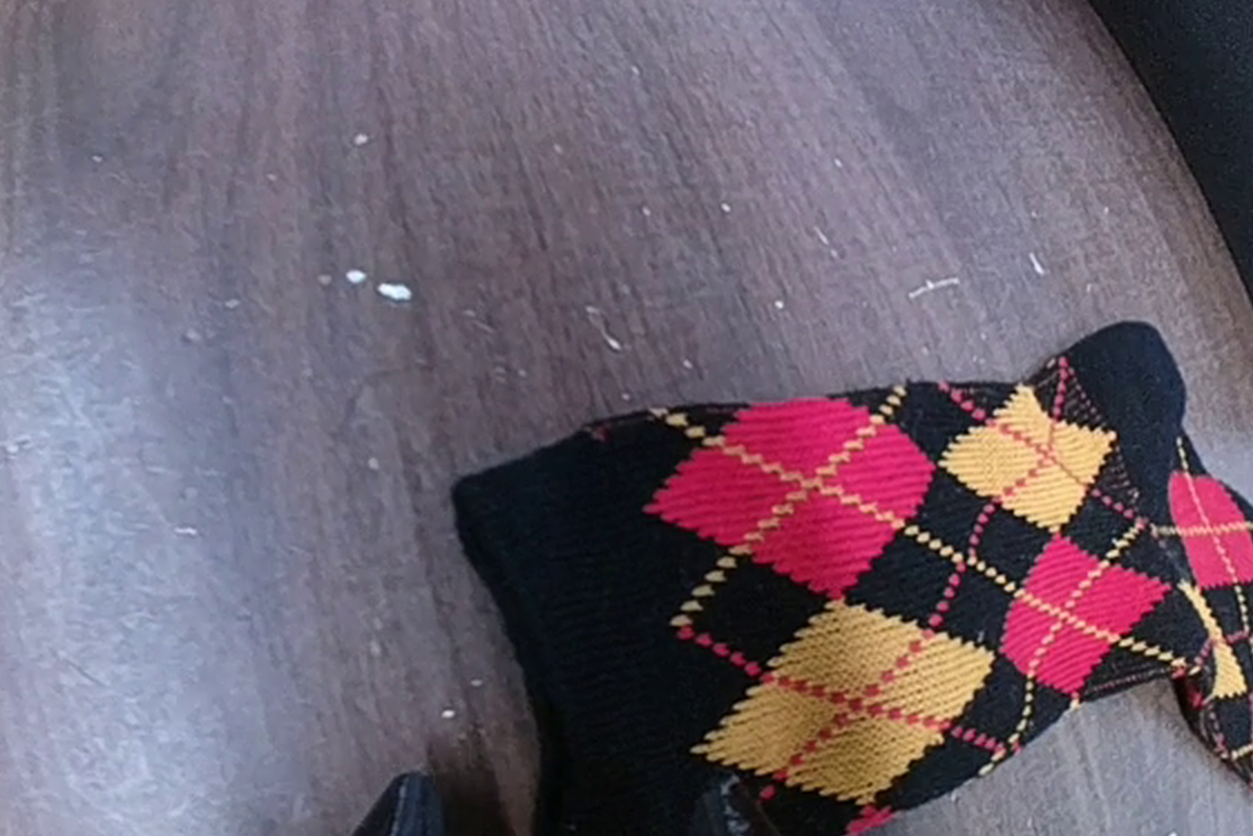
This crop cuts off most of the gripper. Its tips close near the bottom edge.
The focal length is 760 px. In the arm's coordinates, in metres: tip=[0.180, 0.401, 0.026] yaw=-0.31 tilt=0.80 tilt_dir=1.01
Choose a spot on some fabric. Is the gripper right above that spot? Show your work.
Fabric: pixel (838, 602)
Going straight down, the gripper lands at: (548, 796)
Offset right in the image ≈ 0.048 m
Offset up in the image ≈ 0.028 m
Image right, in the arm's axes = (cos(yaw), sin(yaw)) = (cos(-0.31), sin(-0.31)) = (0.952, -0.305)
Image up, in the arm's axes = (-sin(yaw), cos(yaw)) = (0.305, 0.952)
Move = offset right × image right + offset up × image up = 0.048 × (0.952, -0.305) + 0.028 × (0.305, 0.952) = (0.054, 0.012) m
New position = tip + move = (0.180, 0.401) + (0.054, 0.012) = (0.234, 0.413) m
Length of the move = √(0.054² + 0.012²) = 0.055 m
Lined up (within 0.02 m)? 0.055 ≥ 0.02, so no
